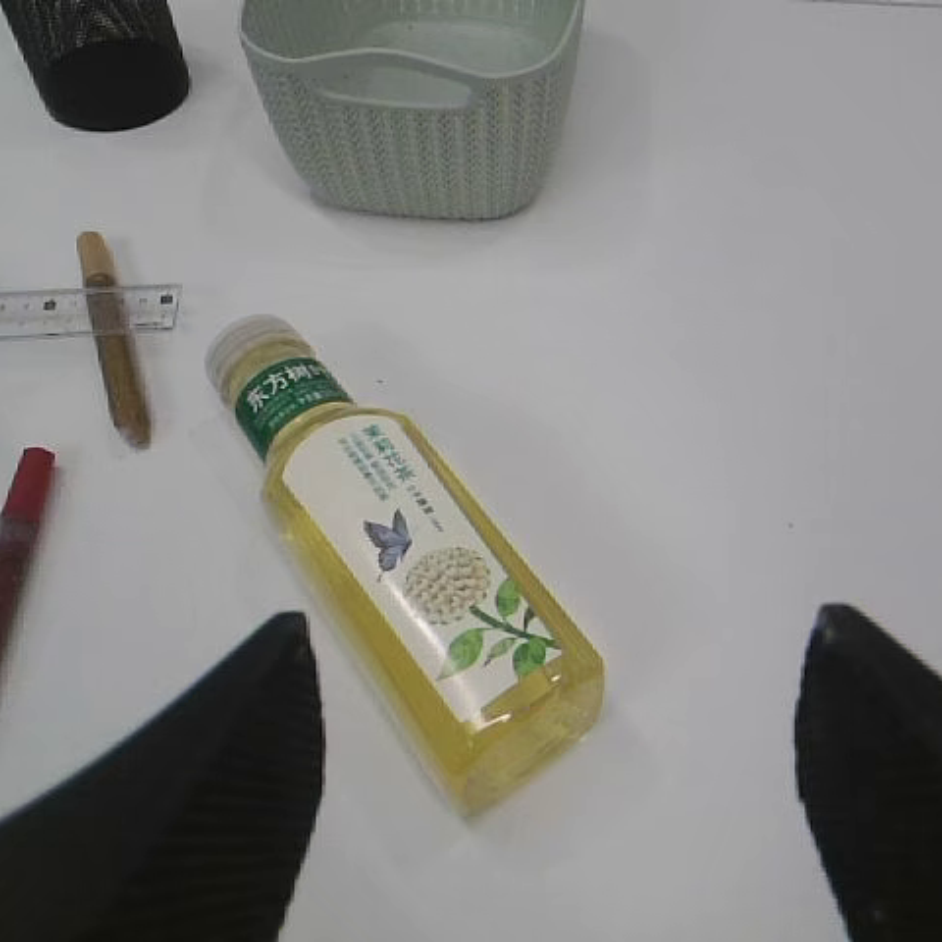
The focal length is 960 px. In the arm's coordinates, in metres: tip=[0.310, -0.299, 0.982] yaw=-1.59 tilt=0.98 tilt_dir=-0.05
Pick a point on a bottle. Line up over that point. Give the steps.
Bottle: pixel (489, 676)
Spot straight below the gripper: (512, 881)
Offset right in the image ≈ -0.008 m
Offset up in the image ≈ 0.049 m
Image right, in the arm's axes = (cos(yaw), sin(yaw)) = (cos(-1.59), sin(-1.59)) = (-0.019, -1.000)
Image up, in the arm's axes = (-sin(yaw), cos(yaw)) = (1.000, -0.019)
Move = offset right · image right + offset up · image up = -0.008 · (-0.019, -1.000) + 0.049 · (1.000, -0.019) = (0.049, 0.007) m
Target = tip + move = (0.310, -0.299) + (0.049, 0.007) = (0.359, -0.292) m
Distance to move = √(0.049² + 0.007²) = 0.049 m
Already lined up (within 0.02 m)? 0.049 ≥ 0.02, so no
